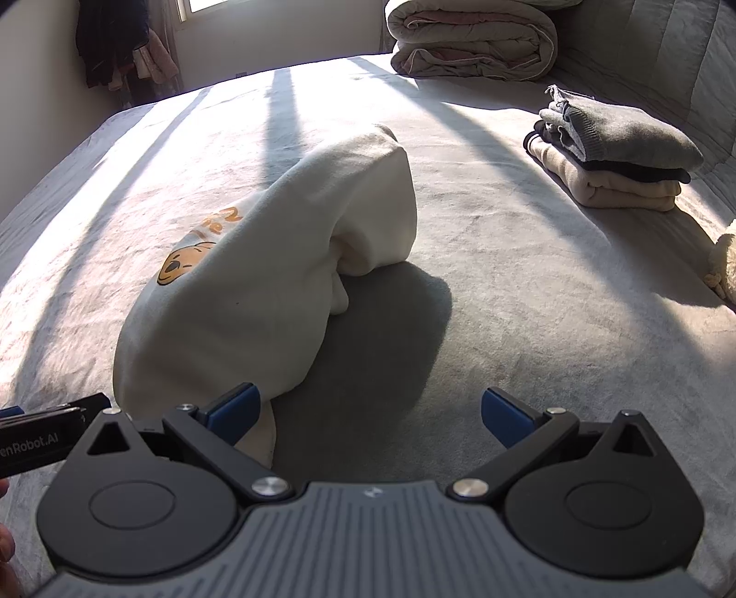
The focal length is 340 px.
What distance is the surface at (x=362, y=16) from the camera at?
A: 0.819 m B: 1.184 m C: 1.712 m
C
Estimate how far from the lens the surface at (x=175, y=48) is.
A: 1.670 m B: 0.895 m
A
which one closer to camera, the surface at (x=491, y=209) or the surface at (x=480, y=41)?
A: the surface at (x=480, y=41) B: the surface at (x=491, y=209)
B
